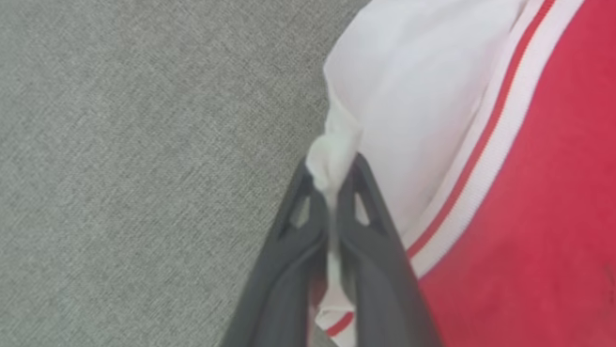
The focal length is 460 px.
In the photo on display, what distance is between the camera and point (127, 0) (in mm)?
203

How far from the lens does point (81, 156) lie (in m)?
0.207

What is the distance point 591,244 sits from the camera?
16.2 centimetres

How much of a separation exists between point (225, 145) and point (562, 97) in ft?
0.434

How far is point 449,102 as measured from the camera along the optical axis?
15.6 cm

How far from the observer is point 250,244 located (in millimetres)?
190

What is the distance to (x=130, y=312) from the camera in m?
0.200

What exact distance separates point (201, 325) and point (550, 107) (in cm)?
16.0

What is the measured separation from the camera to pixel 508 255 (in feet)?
0.544

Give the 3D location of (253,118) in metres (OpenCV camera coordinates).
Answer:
(-0.022, -0.023, 0.190)

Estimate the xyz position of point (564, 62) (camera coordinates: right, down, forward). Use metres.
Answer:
(0.096, -0.041, 0.160)

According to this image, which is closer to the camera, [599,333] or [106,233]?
[599,333]

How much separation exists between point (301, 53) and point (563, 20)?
0.333 ft

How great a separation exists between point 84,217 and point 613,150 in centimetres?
21.2

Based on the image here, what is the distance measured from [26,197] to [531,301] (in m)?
0.211

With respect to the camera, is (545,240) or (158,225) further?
(158,225)

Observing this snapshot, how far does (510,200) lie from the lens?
165 millimetres

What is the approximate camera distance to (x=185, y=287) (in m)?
0.195

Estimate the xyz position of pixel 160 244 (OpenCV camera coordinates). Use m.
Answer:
(-0.059, 0.028, 0.198)

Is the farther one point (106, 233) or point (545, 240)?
point (106, 233)

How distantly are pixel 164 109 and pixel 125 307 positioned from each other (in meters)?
0.083
